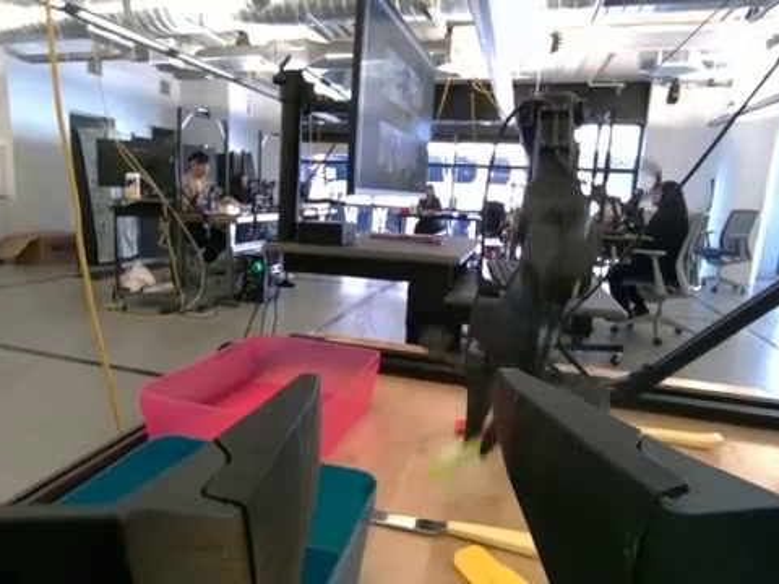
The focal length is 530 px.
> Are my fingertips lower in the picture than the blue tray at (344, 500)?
No.
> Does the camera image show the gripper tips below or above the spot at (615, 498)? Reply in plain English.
The gripper tips appear above the spot at (615, 498) in the camera image.
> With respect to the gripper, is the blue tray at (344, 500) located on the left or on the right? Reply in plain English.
Left, that's it.
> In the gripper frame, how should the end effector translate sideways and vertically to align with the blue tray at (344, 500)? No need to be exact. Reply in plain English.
Go 2 centimeters left and 22 centimeters down.
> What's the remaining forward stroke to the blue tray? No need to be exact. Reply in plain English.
Roughly 22 centimeters.
